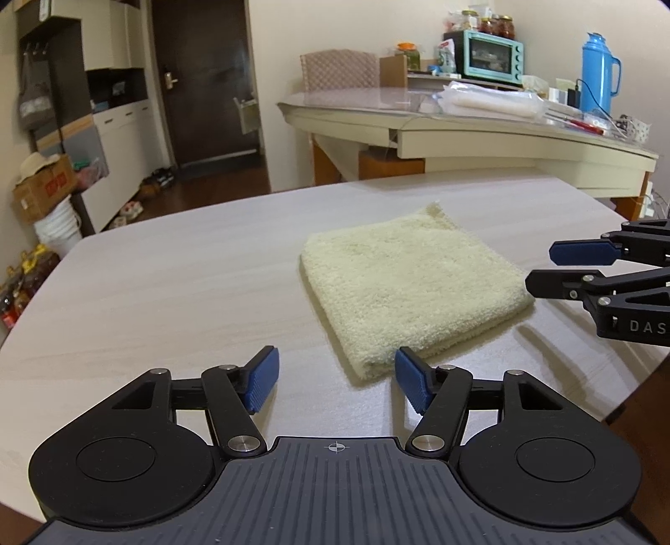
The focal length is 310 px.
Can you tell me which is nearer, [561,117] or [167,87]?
[561,117]

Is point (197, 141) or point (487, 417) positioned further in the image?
point (197, 141)

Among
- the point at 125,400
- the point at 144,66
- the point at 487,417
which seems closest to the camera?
the point at 125,400

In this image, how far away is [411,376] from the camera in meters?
0.121

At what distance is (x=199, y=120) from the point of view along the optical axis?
2.769m

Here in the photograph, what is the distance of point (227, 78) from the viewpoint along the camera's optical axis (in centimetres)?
256.4

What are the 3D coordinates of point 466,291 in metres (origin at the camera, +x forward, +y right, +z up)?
(0.193, 0.086, -0.010)

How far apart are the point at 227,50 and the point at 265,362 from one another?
3.387 metres

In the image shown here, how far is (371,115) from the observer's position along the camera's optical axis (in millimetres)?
395

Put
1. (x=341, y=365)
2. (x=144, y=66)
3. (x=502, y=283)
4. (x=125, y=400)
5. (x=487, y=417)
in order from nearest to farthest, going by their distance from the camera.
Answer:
1. (x=125, y=400)
2. (x=487, y=417)
3. (x=341, y=365)
4. (x=502, y=283)
5. (x=144, y=66)

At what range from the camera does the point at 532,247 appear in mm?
260

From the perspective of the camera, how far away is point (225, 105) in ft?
8.906

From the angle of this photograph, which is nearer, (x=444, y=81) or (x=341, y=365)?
(x=341, y=365)

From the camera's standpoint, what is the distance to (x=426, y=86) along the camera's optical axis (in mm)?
1570

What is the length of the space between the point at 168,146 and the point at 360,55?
93.05 inches

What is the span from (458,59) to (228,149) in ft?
8.034

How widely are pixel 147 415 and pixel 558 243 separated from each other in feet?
0.825

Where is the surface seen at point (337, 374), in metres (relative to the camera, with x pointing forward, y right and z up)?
(0.169, 0.001, -0.054)

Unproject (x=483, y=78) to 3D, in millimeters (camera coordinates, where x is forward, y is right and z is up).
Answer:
(1405, 863, 1152)

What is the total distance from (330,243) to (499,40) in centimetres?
194.3

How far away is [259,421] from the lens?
0.146m

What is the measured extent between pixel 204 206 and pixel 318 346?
7.204 feet

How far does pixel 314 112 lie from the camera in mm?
481
